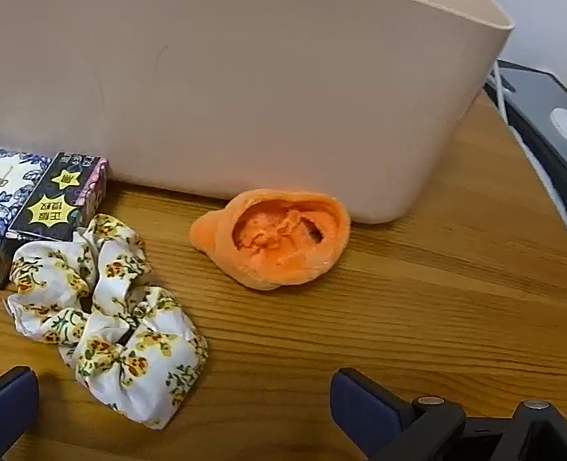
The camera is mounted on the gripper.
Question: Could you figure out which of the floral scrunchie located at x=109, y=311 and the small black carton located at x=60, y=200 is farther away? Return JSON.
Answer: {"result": "small black carton"}

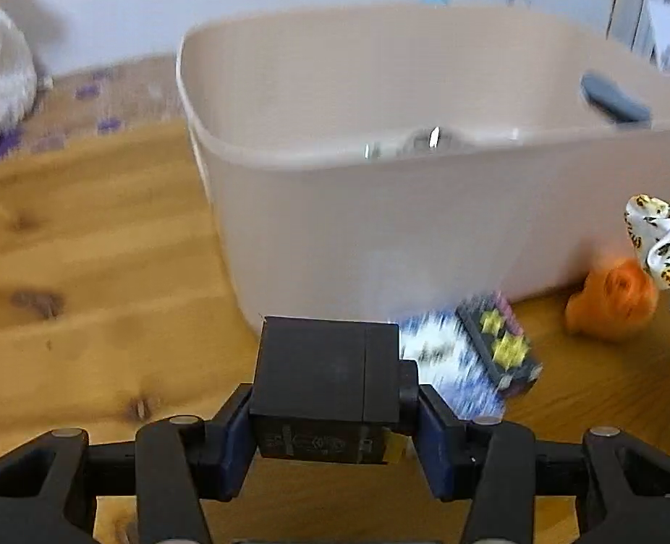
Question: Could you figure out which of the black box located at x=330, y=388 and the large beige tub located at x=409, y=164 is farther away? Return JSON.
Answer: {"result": "large beige tub"}

